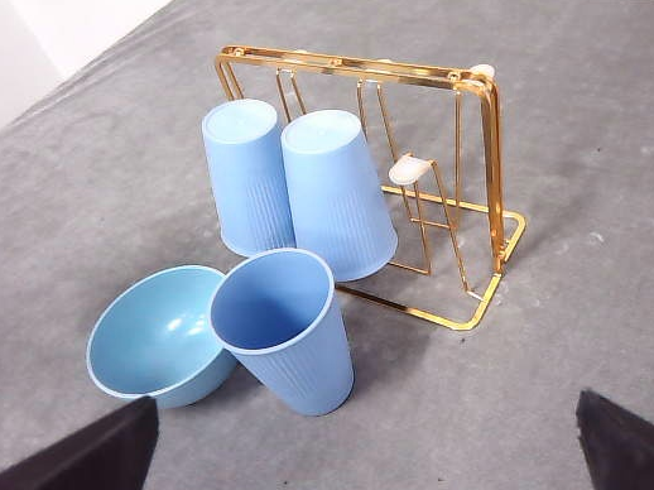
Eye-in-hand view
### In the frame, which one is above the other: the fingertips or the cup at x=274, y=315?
The cup at x=274, y=315 appears above the fingertips in the frame.

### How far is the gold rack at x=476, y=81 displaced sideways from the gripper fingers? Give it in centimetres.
6.5 centimetres right, more or less.

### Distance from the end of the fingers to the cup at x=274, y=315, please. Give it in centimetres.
approx 28.4 centimetres

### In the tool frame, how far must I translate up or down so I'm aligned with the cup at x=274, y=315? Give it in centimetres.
Go 9.8 centimetres down.

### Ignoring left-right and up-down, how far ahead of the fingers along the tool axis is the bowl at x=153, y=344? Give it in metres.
I'd say 0.317 metres.

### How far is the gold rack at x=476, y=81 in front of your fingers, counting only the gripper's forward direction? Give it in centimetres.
About 25.5 centimetres.

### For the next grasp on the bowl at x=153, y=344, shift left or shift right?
Pretty sure it's left.

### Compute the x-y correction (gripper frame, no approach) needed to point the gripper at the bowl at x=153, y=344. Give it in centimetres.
Shift 17.8 centimetres left and 15.2 centimetres down.

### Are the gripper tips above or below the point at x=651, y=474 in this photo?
In the photo, the gripper tips are above the point at x=651, y=474.

